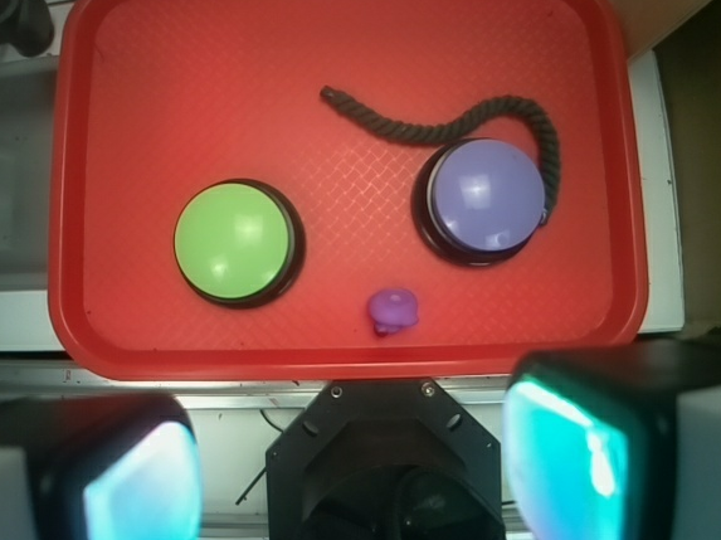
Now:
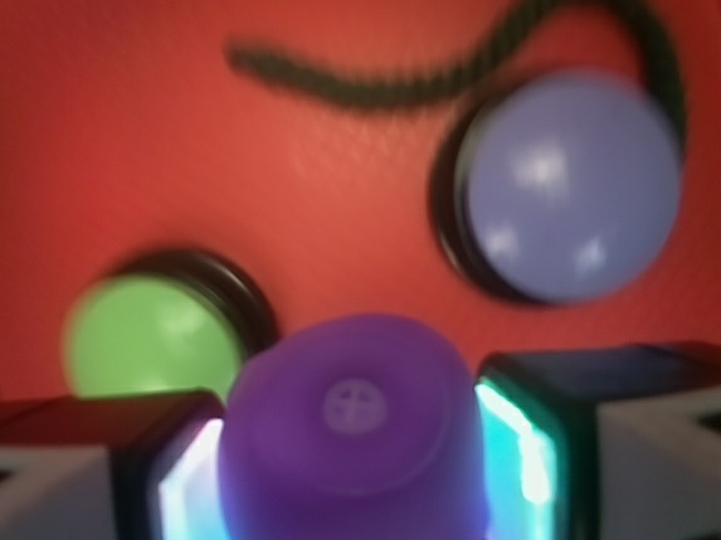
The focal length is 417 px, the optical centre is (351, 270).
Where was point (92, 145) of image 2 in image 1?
[224, 117]
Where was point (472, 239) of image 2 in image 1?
[434, 211]
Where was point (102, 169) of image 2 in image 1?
[226, 132]
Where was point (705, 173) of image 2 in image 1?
[568, 217]
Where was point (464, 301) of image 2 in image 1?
[422, 258]
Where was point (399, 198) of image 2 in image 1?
[397, 191]
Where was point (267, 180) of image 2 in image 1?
[324, 163]
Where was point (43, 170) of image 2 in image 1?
[185, 123]
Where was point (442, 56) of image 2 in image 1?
[434, 123]
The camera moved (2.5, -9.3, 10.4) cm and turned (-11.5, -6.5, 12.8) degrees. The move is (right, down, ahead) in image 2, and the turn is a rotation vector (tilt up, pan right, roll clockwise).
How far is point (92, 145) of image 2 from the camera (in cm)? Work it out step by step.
Match in image 1: (224, 117)
Lens distortion: too large to triangulate
Depth by eye ≈ 17.4 cm
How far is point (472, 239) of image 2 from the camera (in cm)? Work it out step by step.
Match in image 1: (434, 211)
Lens distortion: small
With the camera's turn undone = (434, 211) rotated by (11.5, 6.5, -12.8) degrees = (464, 95)
Shift in y = 95 − 239 = -144 px
Pixels from centre = 95 − 270 = -175 px
Depth = (focal length × move down − pixels from centre × move ahead) / shift = (417 × (-9.3) − (-175) × 10.4) / (-144) = (-3878.1 − (-1820)) / (-144) = -2058.1 / (-144) = 14.3 cm
